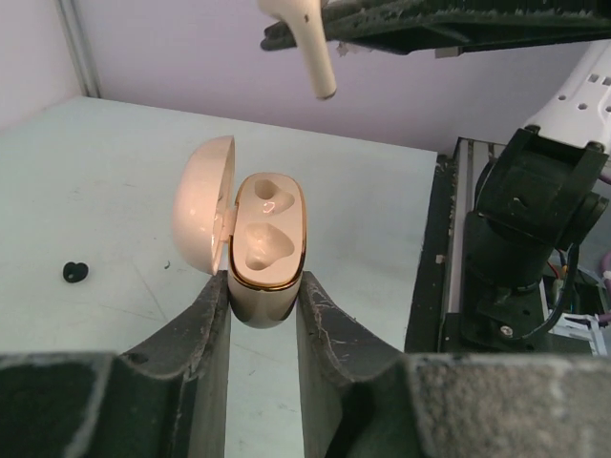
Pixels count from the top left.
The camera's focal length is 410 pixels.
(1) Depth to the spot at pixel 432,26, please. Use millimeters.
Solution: I'd estimate 97 millimeters.
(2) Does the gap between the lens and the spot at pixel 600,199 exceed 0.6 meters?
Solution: no
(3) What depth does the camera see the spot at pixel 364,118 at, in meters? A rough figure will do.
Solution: 0.70 meters.
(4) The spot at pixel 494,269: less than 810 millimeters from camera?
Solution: yes
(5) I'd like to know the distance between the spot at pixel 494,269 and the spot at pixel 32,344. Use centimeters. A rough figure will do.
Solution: Close to 43 centimeters.
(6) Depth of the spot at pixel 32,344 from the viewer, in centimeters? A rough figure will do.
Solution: It's about 34 centimeters away.
